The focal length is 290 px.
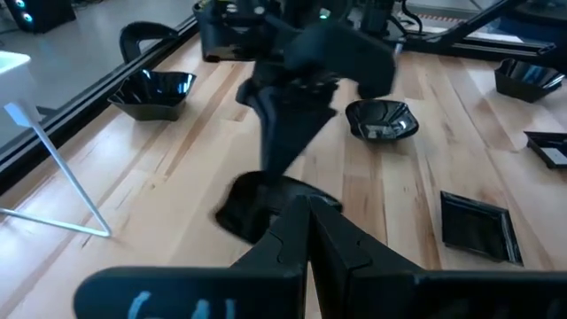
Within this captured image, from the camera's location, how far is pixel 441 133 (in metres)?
0.391

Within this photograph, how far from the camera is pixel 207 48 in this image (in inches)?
8.39

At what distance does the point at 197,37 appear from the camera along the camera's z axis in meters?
0.591

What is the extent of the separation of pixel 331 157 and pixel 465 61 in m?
0.444

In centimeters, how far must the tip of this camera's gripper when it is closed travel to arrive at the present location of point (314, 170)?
21.6

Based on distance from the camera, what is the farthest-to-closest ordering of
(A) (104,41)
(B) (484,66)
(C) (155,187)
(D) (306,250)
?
(A) (104,41), (B) (484,66), (C) (155,187), (D) (306,250)

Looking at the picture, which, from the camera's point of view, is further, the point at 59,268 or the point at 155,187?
the point at 155,187

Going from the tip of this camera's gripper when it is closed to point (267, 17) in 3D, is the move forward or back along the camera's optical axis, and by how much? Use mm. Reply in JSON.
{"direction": "forward", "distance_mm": 101}

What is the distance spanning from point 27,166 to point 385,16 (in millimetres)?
621

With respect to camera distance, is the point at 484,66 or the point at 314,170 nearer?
the point at 314,170

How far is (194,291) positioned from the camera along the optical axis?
0.035 meters

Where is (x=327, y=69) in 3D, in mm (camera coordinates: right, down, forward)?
(23, -51, 158)

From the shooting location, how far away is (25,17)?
2.765m

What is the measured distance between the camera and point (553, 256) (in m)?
0.259

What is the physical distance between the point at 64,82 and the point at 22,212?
8.175 feet

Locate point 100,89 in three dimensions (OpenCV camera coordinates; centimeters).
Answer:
(-25.6, -10.2, 39.4)

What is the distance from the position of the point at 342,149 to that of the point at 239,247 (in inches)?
6.96

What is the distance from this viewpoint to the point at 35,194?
277 mm

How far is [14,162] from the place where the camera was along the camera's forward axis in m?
0.285

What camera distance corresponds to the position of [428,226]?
0.275 m

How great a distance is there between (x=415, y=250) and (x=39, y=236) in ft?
1.078

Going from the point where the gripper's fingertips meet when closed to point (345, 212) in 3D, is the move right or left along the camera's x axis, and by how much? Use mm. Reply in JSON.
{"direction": "right", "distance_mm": 48}

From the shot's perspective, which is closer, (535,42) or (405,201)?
(405,201)

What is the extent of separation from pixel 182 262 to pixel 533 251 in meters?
0.314

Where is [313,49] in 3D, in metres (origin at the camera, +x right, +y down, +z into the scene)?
(0.015, -0.062, 0.156)

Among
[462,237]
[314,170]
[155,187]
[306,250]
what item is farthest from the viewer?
[314,170]

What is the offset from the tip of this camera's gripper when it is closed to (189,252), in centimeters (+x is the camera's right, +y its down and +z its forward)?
(-9.2, 5.7, 13.3)
